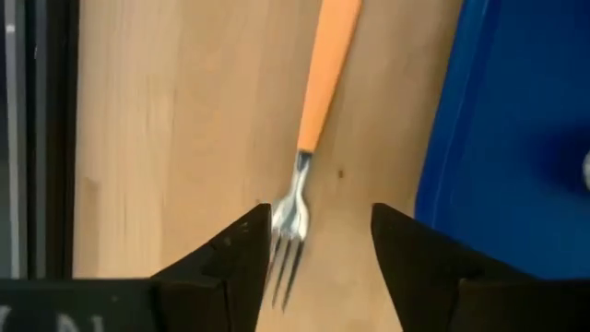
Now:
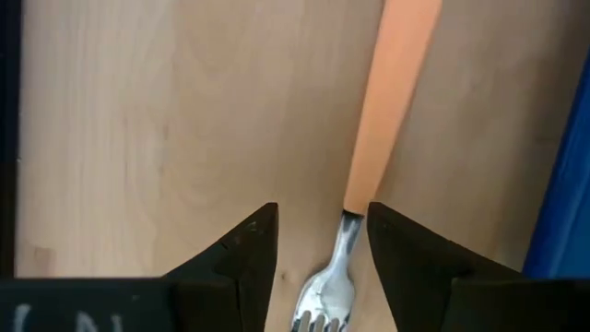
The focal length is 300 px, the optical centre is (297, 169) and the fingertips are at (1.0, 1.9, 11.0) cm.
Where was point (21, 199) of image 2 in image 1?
[78, 146]
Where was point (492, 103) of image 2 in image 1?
[403, 75]
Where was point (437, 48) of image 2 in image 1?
[362, 36]
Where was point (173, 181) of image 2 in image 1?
[181, 131]
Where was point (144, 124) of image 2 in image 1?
[160, 91]
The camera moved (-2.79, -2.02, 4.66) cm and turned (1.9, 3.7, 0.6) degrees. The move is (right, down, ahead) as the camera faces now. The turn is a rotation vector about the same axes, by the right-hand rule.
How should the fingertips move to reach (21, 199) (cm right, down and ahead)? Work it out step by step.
In image 1: (78, 146)
Lens distortion: small
Corrected for the turn = (78, 146) rotated by (-1.9, -3.7, -0.6) degrees = (47, 158)
Parallax in y = 158 - 199 = -41 px
Pixels from centre = 158 - 169 = -11 px
Depth = (focal length * move down - pixels from centre * move ahead) / parallax = (300 * (-2.02) - (-11) * 4.66) / (-41) = (-606 - (-51.26)) / (-41) = -554.74 / (-41) = 13.5 cm
Right of the camera ~ -12.6 cm
Down from the camera ~ 1.4 cm
From the fingertips = (right, down, depth) - fingertips = (-12.6, 1.4, 13.5) - (1.0, 1.9, 11.0) = (-13.6, -0.5, 2.5) cm
If I closed now, would that point be between the fingertips? no
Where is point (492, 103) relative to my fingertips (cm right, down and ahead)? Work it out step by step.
In image 1: (403, 75)
Lens distortion: small
Corrected for the turn = (403, 75) rotated by (-1.9, -3.7, -0.6) degrees = (380, 87)
Parallax in x = 380 - 492 = -112 px
Pixels from centre = 380 - 297 = 83 px
Depth = (focal length * move right - pixels from centre * move ahead) / parallax = (300 * (-2.79) - 83 * 4.66) / (-112) = (-837 - 386.78) / (-112) = -1223.78 / (-112) = 10.9 cm
Right of the camera = (x - centre x) * depth / focal length = (492 - 297) * 10.9 / 300 = 7.1 cm
Down from the camera = (y - centre y) * depth / focal length = (103 - 169) * 10.9 / 300 = -2.4 cm
From the fingertips = (right, down, depth) - fingertips = (7.1, -2.4, 10.9) - (1.0, 1.9, 11.0) = (6.1, -4.3, -0.1) cm
If I closed now, would that point be between the fingertips? no
